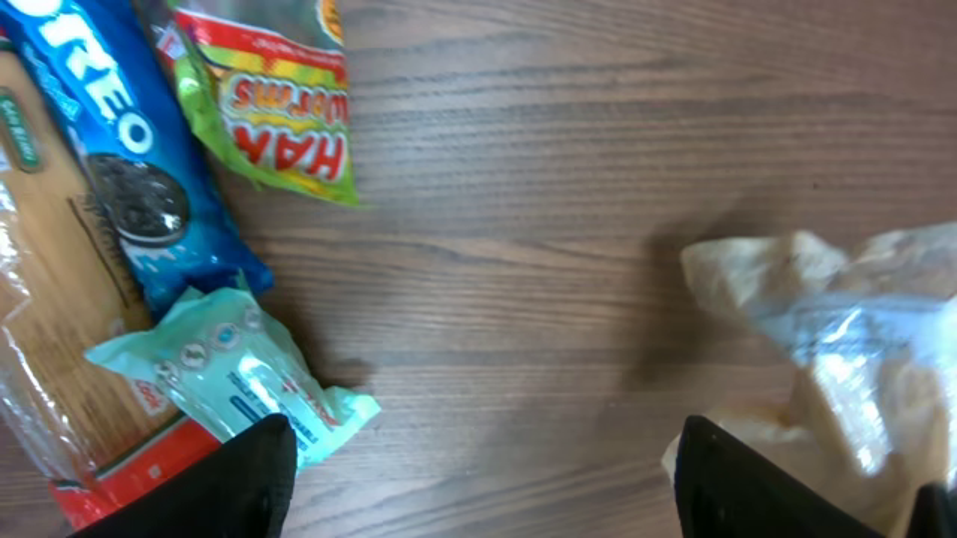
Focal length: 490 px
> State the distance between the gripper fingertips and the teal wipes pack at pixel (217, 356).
around 17.7 centimeters
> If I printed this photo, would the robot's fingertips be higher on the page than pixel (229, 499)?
yes
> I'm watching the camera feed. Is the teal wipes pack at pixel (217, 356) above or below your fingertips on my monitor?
above
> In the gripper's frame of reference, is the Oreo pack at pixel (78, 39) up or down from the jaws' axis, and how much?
up by 7.0 centimeters
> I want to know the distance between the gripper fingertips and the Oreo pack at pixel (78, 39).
around 22.9 centimeters
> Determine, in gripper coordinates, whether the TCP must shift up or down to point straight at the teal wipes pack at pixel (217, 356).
down
